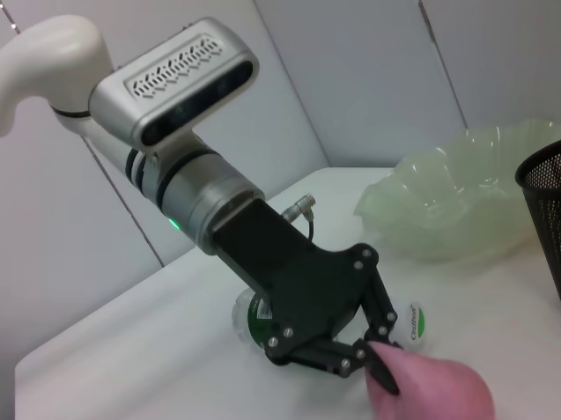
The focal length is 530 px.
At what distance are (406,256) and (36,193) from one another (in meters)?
0.566

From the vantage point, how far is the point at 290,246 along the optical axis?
0.344 metres

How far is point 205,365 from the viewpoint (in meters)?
0.530

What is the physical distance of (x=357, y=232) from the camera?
65.6 centimetres

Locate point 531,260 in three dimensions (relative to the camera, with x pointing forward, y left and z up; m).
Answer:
(0.440, -0.206, -0.041)

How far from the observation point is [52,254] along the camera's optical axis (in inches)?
32.61

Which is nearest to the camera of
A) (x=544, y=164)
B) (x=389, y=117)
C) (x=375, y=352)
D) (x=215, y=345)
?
(x=375, y=352)

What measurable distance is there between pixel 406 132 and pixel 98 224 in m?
0.496

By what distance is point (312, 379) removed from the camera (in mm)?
431

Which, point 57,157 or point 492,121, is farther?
point 57,157

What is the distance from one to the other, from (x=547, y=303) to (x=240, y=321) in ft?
0.809

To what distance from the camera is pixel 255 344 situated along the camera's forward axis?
47.6 centimetres

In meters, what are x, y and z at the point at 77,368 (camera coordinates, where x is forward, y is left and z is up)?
(0.671, 0.251, -0.197)

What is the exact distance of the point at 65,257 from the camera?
2.745 ft

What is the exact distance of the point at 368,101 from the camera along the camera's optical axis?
2.607ft

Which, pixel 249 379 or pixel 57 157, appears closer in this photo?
pixel 249 379

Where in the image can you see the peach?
(431, 391)

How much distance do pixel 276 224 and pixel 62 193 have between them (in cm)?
57.7
